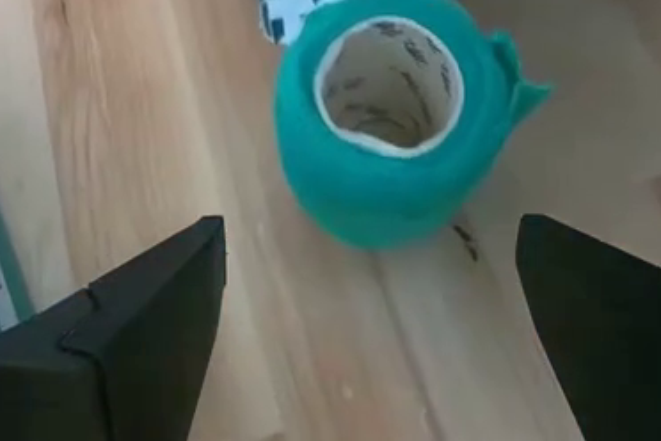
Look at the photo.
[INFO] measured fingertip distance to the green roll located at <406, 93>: 1.3 in
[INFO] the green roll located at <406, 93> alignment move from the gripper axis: 0.3 in to the right, 0.8 in up
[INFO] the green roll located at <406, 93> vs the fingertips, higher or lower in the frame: higher
